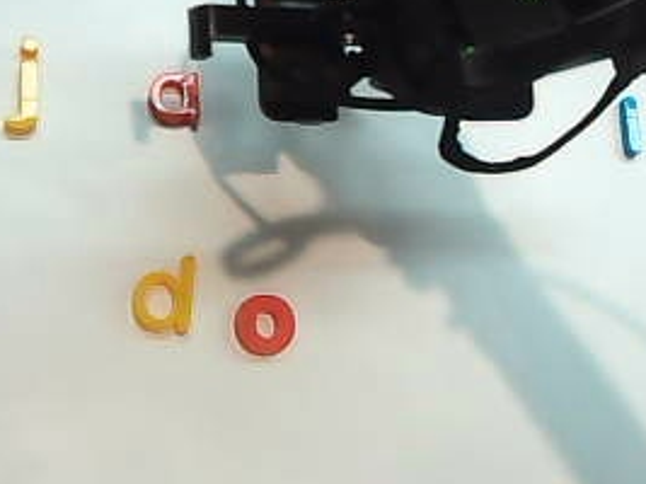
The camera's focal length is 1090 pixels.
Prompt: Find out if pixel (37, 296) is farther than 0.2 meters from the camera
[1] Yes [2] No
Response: 1

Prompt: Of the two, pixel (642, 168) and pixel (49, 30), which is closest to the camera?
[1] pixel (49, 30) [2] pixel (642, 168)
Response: 1

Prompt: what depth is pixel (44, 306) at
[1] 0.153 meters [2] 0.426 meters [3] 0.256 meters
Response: 2

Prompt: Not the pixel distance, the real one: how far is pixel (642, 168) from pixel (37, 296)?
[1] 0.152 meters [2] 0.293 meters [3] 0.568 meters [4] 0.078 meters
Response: 2

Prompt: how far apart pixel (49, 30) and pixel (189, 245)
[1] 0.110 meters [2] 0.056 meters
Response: 1

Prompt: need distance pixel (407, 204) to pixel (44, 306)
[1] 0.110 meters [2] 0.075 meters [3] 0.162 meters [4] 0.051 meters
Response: 3

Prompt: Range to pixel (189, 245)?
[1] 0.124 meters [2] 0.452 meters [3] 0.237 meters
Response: 2

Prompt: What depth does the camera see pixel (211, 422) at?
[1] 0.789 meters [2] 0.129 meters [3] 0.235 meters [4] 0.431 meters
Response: 4

